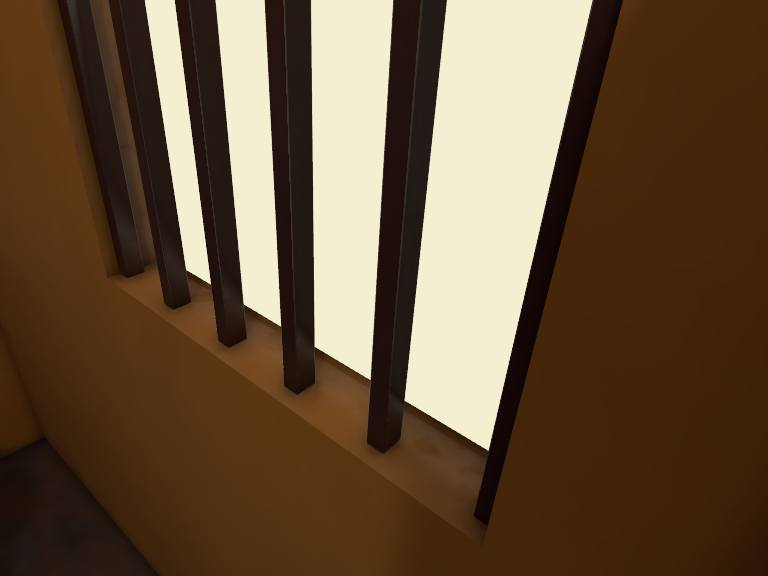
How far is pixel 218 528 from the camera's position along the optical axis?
887mm

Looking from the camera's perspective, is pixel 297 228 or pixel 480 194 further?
pixel 297 228

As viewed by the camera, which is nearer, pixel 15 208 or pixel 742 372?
pixel 742 372

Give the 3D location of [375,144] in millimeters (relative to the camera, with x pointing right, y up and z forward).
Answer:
(-8, 137, 487)

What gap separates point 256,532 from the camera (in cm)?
77.7

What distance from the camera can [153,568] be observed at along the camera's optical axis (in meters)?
1.357

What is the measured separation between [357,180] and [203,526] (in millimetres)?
755

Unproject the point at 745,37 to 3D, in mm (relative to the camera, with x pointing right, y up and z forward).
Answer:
(151, 104, 212)

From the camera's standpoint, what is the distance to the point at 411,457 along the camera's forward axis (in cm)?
52.4

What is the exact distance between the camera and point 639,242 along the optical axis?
269 millimetres

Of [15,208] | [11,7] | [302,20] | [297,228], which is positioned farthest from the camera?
[15,208]

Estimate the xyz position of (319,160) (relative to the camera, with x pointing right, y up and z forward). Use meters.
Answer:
(-0.069, 0.136, 0.544)

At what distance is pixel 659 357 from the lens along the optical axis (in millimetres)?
284

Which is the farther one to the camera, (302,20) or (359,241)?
(359,241)

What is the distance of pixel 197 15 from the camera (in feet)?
1.556

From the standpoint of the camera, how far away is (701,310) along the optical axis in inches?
10.29

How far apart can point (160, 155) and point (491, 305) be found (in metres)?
0.447

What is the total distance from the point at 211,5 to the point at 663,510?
0.551 m

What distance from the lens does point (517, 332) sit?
1.192 feet

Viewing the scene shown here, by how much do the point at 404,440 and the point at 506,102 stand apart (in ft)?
1.143

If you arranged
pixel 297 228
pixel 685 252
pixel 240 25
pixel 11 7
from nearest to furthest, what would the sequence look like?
pixel 685 252 → pixel 297 228 → pixel 240 25 → pixel 11 7

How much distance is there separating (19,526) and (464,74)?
1.721 meters

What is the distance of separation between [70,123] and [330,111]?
0.403m
